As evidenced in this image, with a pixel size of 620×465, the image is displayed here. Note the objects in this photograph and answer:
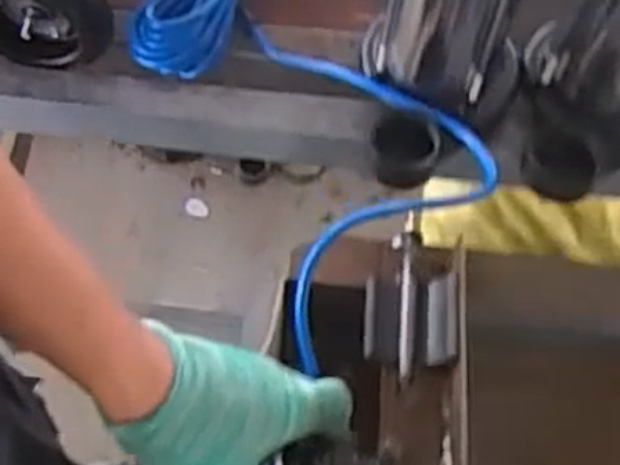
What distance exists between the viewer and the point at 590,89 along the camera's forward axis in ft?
2.494

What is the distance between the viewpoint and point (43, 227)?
47.1cm

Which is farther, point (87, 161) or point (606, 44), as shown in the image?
point (87, 161)

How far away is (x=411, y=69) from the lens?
73.5cm

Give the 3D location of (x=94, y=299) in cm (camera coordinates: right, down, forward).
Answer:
(-10.9, 3.4, 48.4)

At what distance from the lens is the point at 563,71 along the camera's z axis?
29.48 inches

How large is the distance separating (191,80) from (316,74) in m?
0.102

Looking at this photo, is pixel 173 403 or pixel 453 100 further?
pixel 453 100

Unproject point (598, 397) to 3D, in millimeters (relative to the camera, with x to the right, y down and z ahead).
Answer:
(230, 131, 846)

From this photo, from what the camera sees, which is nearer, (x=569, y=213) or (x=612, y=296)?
(x=612, y=296)

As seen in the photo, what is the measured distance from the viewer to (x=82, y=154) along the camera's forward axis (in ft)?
5.264

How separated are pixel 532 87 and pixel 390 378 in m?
0.256

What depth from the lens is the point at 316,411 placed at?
1.823ft

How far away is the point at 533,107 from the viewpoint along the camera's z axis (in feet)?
2.530

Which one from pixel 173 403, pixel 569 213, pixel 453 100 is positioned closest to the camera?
pixel 173 403

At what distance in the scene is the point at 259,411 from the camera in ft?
1.742

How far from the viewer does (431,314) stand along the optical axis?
69.2 cm

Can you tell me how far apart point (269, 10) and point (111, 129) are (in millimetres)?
177

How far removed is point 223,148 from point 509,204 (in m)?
0.827

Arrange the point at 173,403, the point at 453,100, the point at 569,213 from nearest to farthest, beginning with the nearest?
the point at 173,403 < the point at 453,100 < the point at 569,213

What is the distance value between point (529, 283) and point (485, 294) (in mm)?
33

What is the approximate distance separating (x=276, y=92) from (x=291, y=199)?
81.1 cm

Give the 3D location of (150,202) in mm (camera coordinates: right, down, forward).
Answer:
(-268, -50, 1602)
